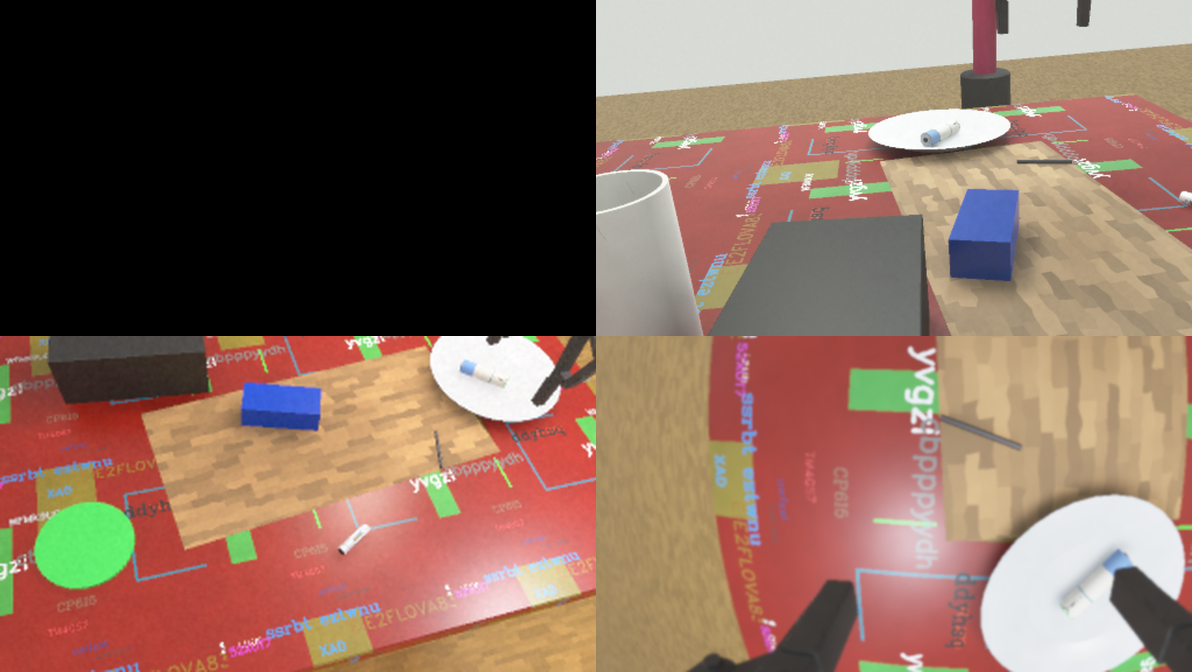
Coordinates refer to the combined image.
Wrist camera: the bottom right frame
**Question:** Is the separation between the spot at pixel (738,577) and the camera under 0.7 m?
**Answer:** Yes

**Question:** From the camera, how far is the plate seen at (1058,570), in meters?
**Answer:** 0.232 m

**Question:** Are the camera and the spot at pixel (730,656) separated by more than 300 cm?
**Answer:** No

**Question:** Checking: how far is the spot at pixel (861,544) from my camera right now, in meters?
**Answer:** 0.253 m

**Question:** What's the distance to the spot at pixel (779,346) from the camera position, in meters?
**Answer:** 0.219 m

